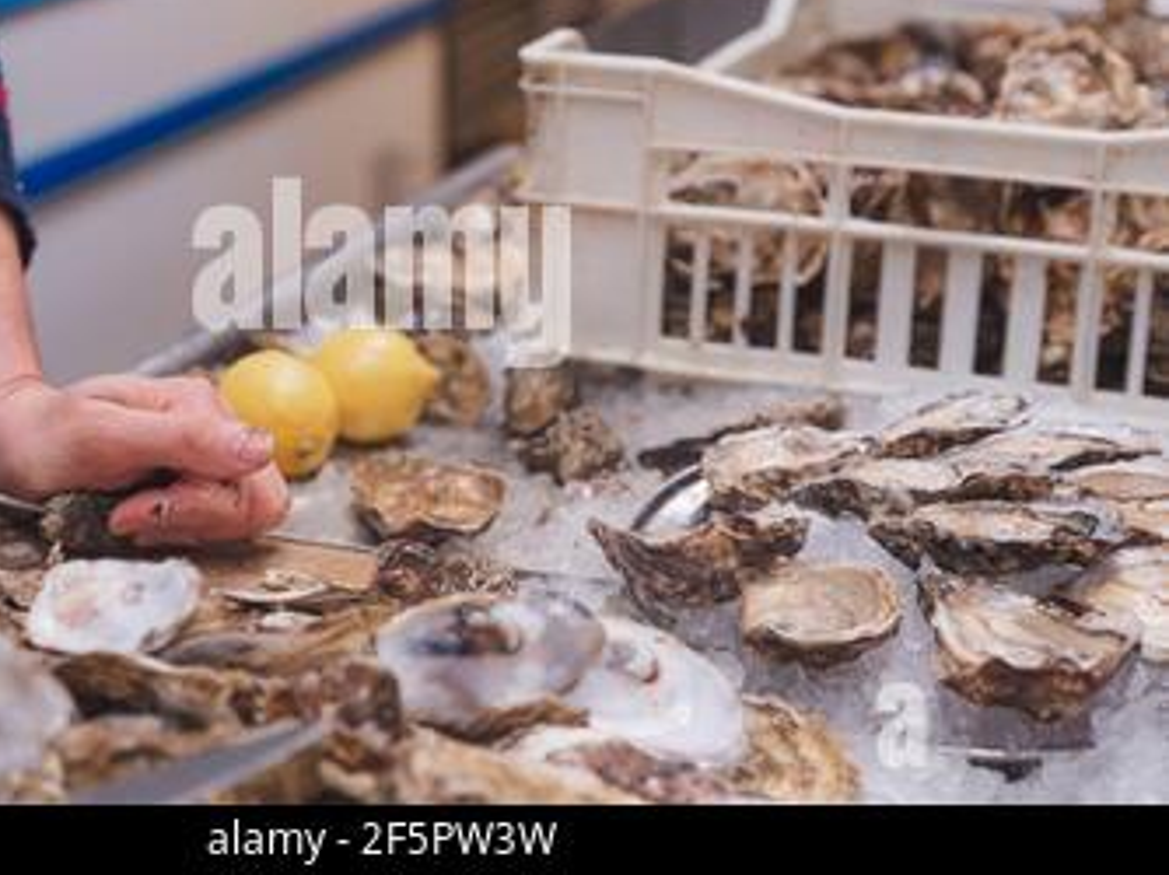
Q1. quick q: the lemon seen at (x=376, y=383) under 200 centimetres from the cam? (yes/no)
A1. yes

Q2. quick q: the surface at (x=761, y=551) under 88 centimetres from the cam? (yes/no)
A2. no

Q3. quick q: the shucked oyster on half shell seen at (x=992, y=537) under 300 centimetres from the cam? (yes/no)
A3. yes

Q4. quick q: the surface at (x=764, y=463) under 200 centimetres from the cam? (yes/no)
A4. yes

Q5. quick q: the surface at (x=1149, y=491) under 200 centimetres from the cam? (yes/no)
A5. yes

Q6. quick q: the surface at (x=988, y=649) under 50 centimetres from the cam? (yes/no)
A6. no

